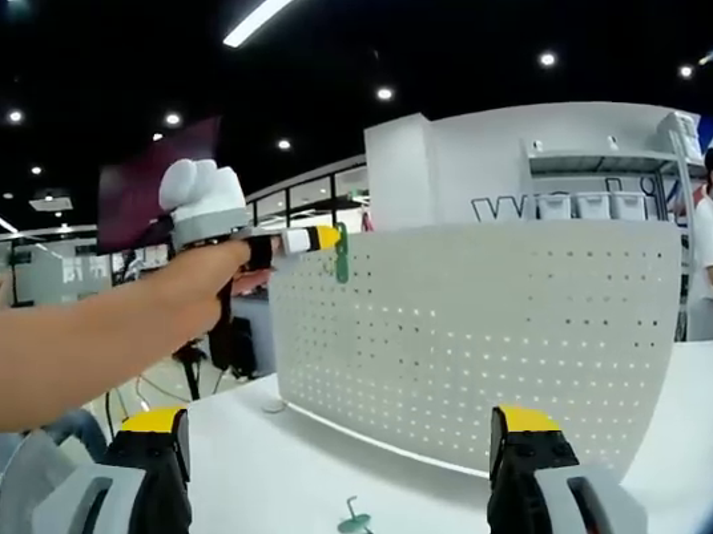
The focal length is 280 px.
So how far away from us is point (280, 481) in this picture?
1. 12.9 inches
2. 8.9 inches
1

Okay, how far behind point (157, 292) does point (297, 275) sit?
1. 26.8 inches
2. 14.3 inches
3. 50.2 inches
2

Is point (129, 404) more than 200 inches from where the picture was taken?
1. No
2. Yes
1

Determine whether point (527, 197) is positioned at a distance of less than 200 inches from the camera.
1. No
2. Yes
2

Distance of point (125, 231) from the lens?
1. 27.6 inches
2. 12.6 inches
1

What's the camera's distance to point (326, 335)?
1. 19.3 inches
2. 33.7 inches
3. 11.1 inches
1

